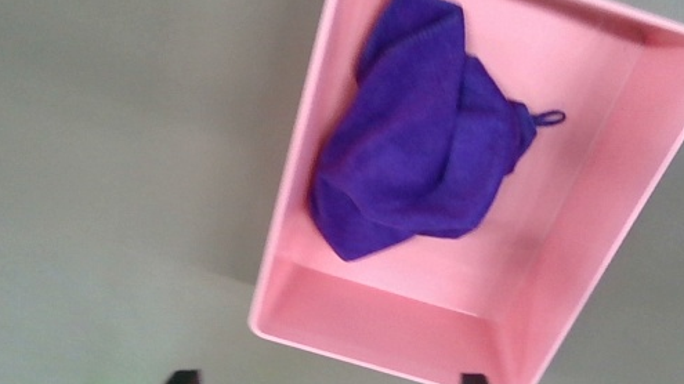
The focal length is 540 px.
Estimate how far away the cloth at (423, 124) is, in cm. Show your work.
Physical span ≈ 20.4 cm
Edge pixels: (329, 242), (477, 58)
Span in pixels = √((477 − 329)² + (242 − 58)²) = 236 px
Depth = focal length × physical span / span in pixels = 540 × 20.4 / 236 = 46.7 cm
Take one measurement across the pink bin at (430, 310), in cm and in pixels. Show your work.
Physical span ≈ 25.1 cm
Edge pixels: (297, 120), (626, 230)
Span in pixels = √((626 − 297)² + (230 − 120)²) = 347 px
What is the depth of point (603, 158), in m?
0.437
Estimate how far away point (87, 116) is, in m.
0.477
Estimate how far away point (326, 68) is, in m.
0.385
